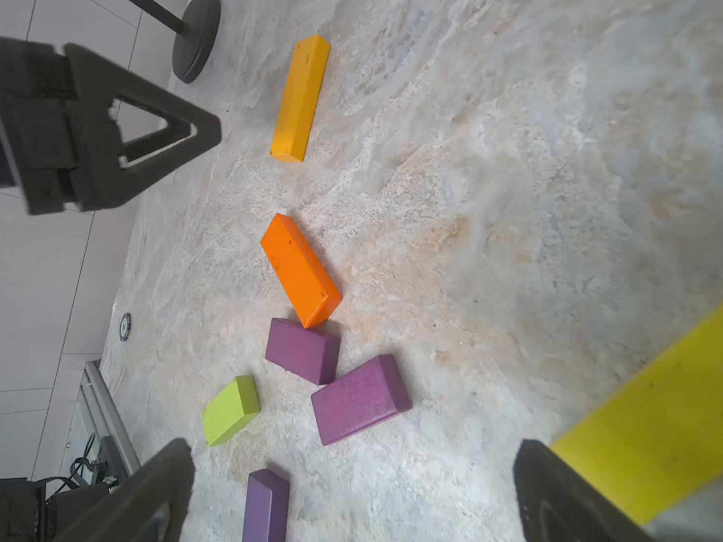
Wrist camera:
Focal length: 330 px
Operator: Need to align with the yellow block at pixel (704, 392): what's my horizontal and vertical correction?
Robot: 10.6 cm right; 1.0 cm up
Operator: Euclidean distance, fingertips → the lime block at pixel (230, 410)?
Robot: 20.9 cm
Operator: How far apart are the fingertips and the orange block at pixel (301, 270)?
Robot: 15.1 cm
Operator: what's the forward distance to the yellow block at pixel (704, 392) from the fingertips along the tool axis
Robot: 1.2 cm
